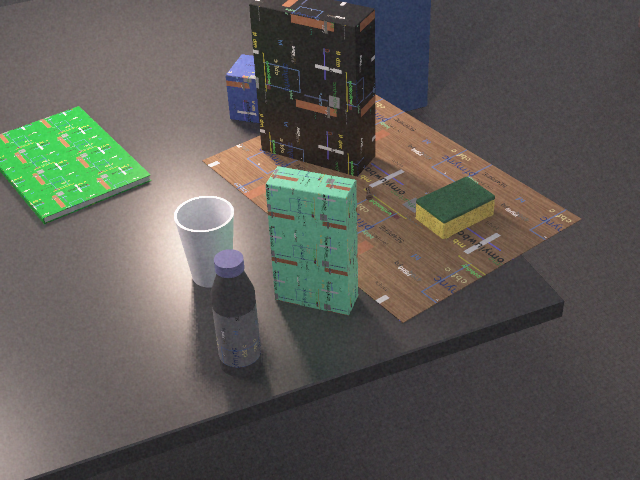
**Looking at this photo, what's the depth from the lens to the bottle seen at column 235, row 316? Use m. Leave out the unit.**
1.03

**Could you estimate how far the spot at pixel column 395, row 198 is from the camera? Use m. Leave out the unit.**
1.33

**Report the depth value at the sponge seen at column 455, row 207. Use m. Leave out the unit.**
1.25

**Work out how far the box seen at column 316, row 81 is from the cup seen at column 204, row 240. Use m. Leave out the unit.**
0.29

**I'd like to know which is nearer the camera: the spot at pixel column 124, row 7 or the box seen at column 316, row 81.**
box seen at column 316, row 81

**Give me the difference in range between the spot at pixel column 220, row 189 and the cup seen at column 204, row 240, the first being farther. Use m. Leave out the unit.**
0.21

